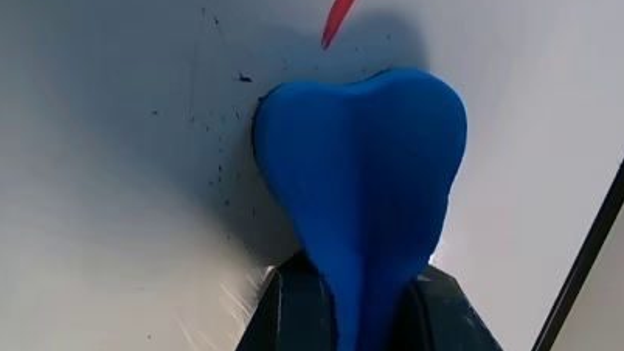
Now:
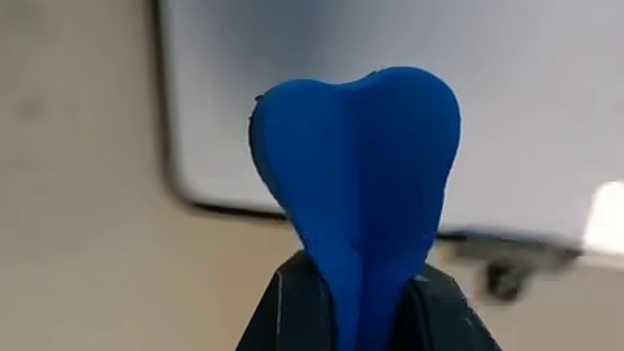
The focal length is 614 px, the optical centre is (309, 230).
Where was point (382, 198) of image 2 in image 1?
moved
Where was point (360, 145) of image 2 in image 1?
moved
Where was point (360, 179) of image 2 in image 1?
moved
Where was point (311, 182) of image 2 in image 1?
moved
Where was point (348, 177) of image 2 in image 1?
moved
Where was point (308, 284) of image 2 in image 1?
on the gripper
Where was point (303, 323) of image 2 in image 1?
on the gripper
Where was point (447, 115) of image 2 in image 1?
on the gripper
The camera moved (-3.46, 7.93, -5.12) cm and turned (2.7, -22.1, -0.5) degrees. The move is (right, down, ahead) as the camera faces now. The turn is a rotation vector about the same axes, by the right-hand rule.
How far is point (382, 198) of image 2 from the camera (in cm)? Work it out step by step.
Same point in image 1: it moved, so can't triangulate
Depth ≈ 10.3 cm
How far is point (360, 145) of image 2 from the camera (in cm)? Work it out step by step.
Same point in image 1: it moved, so can't triangulate
Depth ≈ 10.0 cm
